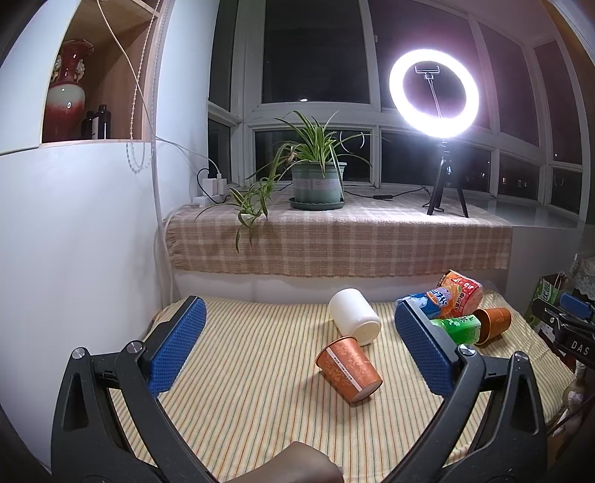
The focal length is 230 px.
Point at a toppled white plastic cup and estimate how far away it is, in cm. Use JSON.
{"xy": [355, 321], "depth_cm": 34.6}
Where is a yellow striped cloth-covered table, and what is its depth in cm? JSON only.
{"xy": [242, 390], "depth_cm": 27.3}
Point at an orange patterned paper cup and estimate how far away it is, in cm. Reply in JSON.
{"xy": [348, 372], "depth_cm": 25.3}
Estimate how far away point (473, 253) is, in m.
0.455
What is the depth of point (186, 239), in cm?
49.6
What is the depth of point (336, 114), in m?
1.058
